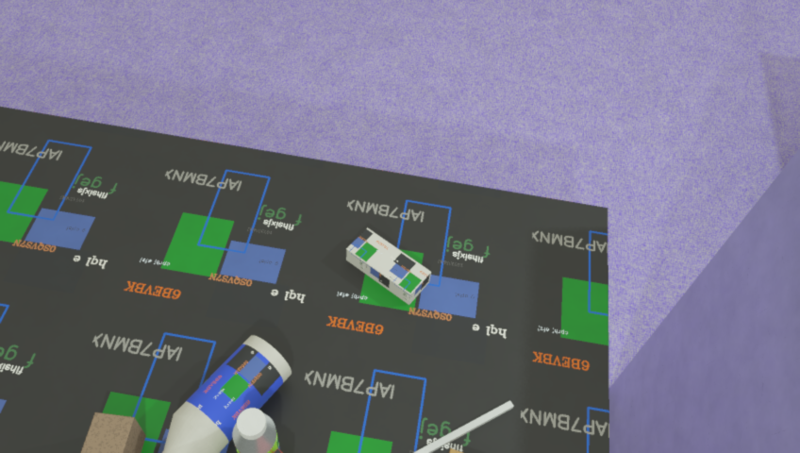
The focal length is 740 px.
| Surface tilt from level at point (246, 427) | 0° |
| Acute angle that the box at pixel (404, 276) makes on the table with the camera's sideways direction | 38° |
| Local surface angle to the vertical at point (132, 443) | 0° |
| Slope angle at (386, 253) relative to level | 0° |
